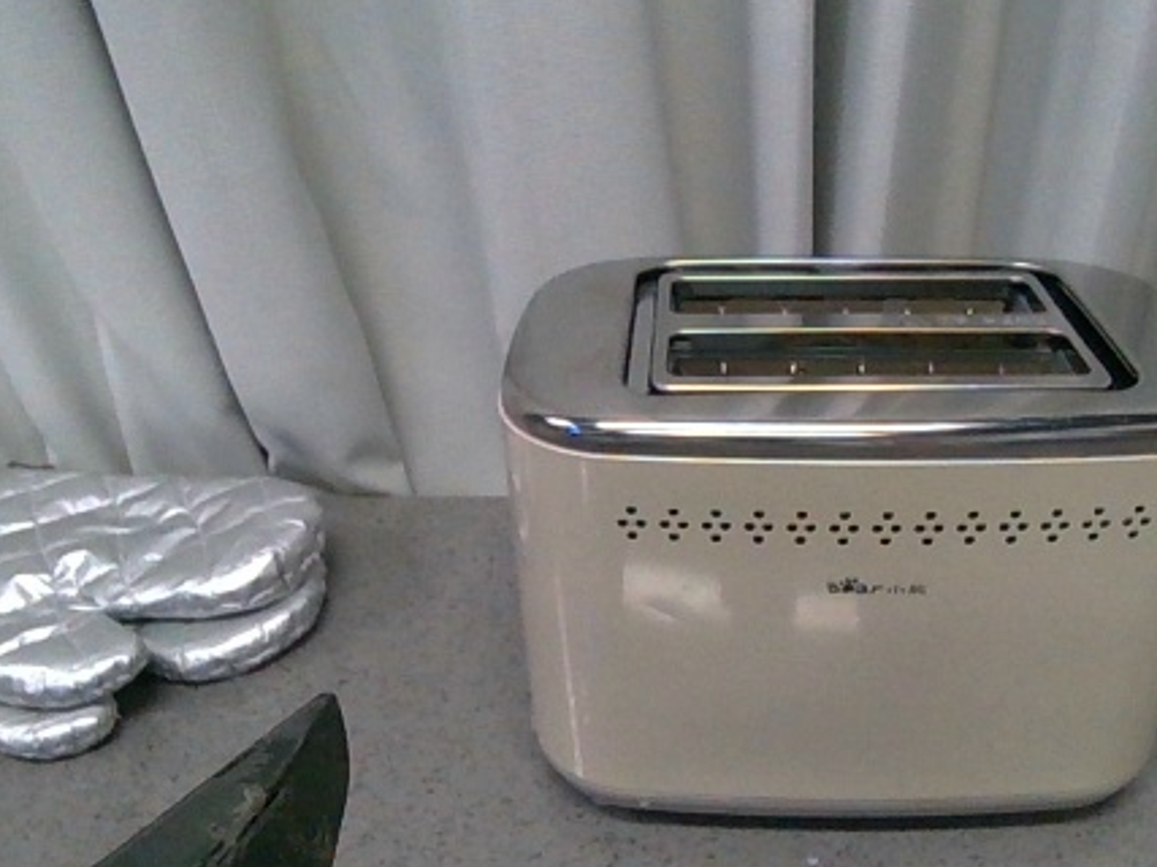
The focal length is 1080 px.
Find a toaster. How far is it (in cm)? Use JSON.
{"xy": [865, 524], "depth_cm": 33.4}
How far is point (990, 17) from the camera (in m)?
0.520
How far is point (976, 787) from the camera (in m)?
0.398
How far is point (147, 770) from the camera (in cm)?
44.7
